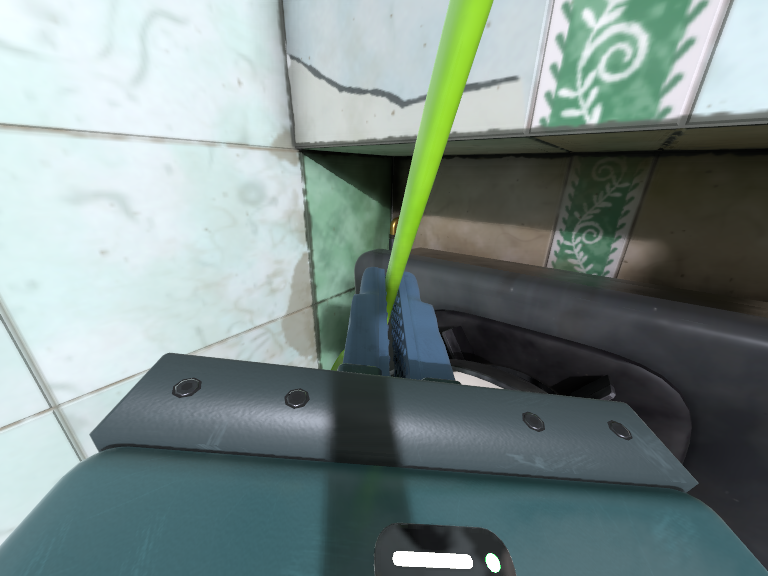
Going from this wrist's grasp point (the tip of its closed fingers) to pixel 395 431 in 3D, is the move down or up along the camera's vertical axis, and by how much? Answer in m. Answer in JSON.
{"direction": "down", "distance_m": 0.028}

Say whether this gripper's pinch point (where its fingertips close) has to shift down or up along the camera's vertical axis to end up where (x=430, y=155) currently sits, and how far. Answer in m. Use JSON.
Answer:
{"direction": "up", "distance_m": 0.037}

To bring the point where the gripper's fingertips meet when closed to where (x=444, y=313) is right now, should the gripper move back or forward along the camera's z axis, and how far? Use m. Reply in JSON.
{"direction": "forward", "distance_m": 0.137}

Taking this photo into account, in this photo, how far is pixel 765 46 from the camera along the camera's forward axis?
0.387ft

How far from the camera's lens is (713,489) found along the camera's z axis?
7.73 inches

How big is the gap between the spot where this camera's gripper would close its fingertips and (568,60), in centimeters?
15.9

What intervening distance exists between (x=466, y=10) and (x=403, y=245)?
65mm

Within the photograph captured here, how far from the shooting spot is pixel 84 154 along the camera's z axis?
0.664 ft

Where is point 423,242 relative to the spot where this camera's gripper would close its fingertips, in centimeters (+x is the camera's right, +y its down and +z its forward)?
(6.3, -7.3, 31.4)

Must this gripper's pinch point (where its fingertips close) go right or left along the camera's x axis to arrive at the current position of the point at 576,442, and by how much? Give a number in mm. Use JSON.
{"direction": "right", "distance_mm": 38}

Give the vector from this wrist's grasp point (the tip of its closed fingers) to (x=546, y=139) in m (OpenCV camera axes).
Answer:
(0.109, -0.100, 0.042)

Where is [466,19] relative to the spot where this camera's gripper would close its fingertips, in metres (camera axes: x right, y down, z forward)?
(0.016, -0.056, -0.092)

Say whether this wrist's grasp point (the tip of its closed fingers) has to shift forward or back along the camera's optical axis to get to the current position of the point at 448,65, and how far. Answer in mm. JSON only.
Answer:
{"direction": "back", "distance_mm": 85}

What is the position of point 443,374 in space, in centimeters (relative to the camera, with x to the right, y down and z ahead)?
(1.8, 2.6, 8.7)

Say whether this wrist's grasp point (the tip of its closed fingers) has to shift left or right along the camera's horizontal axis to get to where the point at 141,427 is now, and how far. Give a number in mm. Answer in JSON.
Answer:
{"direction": "left", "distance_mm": 42}

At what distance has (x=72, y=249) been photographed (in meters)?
0.209

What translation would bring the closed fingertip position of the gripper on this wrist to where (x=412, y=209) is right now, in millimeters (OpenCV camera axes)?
(8, -25, -56)

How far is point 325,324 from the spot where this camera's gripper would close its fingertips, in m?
0.299
